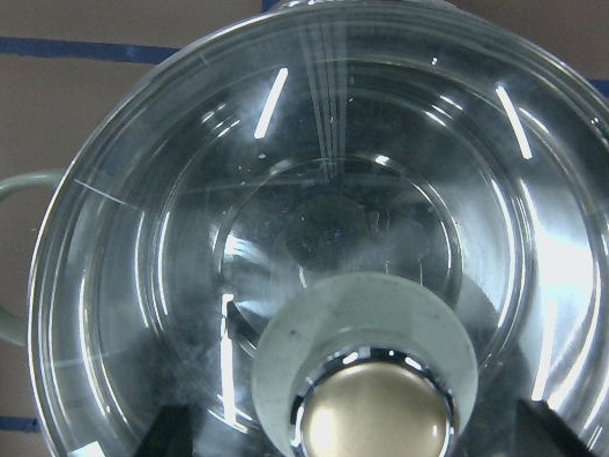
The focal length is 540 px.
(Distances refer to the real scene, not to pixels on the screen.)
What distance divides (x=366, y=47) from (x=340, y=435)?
0.128 metres

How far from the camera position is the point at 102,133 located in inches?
7.33

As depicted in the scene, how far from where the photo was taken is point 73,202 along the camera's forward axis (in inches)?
7.59

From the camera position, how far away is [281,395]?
0.160 metres

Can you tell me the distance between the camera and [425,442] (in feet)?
0.458

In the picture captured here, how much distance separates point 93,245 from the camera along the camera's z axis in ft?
0.664

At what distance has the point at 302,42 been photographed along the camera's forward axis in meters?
0.186

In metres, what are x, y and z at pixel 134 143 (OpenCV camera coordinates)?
(-0.061, -0.030, 0.193)

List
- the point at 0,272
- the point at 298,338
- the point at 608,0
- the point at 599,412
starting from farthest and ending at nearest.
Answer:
the point at 0,272
the point at 608,0
the point at 599,412
the point at 298,338

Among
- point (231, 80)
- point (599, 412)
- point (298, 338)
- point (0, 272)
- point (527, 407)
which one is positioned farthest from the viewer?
point (0, 272)

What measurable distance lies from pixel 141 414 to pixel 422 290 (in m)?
0.131

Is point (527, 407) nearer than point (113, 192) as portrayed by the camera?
Yes

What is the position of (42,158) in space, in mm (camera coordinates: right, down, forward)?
(-157, -42, 323)

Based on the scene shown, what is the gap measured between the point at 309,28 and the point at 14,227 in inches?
9.58

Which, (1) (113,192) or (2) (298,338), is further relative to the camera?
(1) (113,192)

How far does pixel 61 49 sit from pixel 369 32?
209 millimetres

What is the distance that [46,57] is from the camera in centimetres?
31.2

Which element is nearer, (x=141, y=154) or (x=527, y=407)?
(x=527, y=407)

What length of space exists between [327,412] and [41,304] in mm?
120

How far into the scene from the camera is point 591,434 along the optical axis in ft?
0.700

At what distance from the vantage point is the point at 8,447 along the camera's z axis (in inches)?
14.12

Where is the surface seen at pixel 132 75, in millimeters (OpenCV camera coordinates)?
(-101, -90, 314)

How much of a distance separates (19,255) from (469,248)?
0.880 feet
